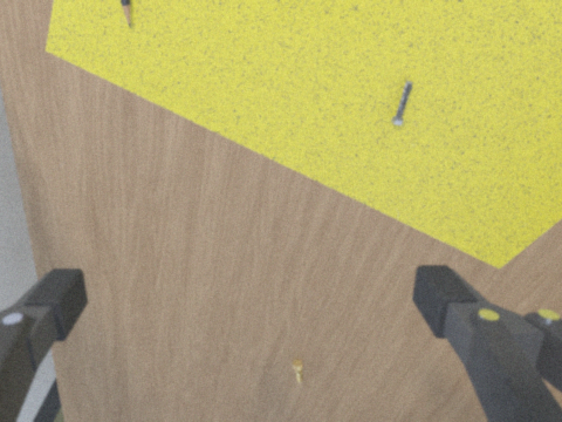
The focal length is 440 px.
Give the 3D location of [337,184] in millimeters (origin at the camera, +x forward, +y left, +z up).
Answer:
(374, -47, 22)

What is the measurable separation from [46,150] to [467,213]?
363 millimetres

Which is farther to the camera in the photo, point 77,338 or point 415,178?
point 77,338

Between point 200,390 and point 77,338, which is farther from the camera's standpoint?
point 200,390

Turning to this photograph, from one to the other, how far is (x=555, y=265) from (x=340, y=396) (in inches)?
11.48

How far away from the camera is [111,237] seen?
0.430 meters

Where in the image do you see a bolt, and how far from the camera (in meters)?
(402, 104), 0.323 meters

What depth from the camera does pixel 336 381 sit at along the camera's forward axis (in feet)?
1.784

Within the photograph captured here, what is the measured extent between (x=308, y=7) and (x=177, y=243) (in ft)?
0.799

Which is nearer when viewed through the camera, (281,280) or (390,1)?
(390,1)

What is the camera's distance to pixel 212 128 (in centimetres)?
35.0

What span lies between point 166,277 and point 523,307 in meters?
0.351

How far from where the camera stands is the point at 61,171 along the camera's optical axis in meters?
0.386

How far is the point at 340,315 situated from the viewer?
0.472 meters

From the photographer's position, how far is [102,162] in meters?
0.377

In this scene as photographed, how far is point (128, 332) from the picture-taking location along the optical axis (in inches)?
20.53

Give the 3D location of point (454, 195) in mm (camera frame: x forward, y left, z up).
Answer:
(372, -140, 13)

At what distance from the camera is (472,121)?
333 mm
